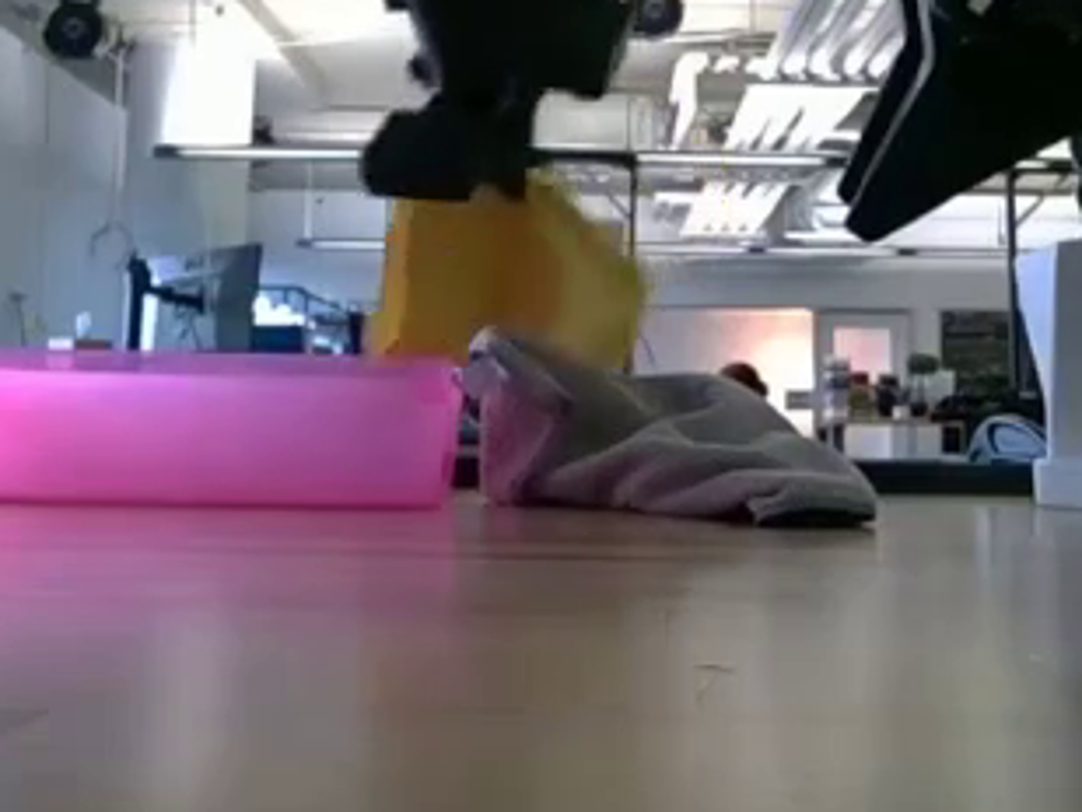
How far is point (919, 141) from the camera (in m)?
0.321
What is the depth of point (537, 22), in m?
0.557
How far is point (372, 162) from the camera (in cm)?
55.2
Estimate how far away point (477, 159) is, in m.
0.553
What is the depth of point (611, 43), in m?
0.555
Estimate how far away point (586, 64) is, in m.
0.552
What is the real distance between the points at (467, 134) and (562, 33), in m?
0.068
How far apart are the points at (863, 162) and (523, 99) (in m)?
0.289
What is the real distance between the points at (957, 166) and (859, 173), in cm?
5.5
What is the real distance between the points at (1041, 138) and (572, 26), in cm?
29.8
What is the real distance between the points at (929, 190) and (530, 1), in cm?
29.6
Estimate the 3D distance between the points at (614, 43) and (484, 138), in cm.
7.8
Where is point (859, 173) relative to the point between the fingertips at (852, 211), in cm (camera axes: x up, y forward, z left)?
1.4, 1.2, -0.5
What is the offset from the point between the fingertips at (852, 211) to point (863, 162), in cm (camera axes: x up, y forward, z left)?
1.7, 1.1, -0.6
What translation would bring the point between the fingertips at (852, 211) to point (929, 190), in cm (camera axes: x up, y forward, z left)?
0.3, -3.3, -1.4
